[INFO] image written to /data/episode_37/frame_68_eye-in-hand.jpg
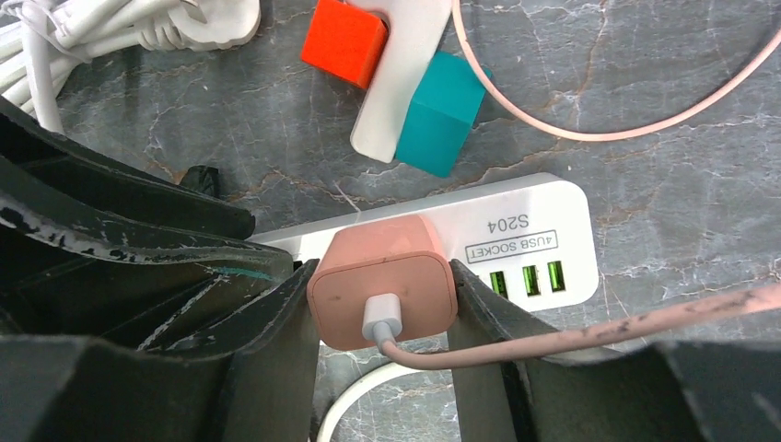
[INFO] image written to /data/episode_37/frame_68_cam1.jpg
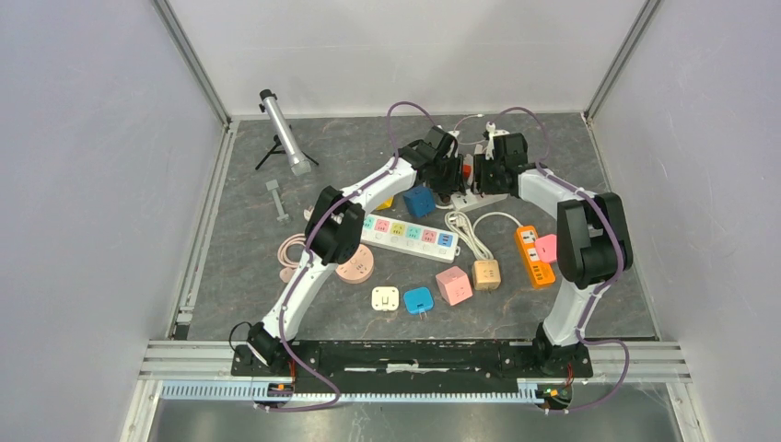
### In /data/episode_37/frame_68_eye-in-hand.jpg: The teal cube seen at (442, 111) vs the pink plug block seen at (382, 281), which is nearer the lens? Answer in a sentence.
The closer one is the pink plug block.

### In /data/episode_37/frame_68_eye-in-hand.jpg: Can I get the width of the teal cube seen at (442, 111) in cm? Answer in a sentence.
My estimate is 2.5cm.

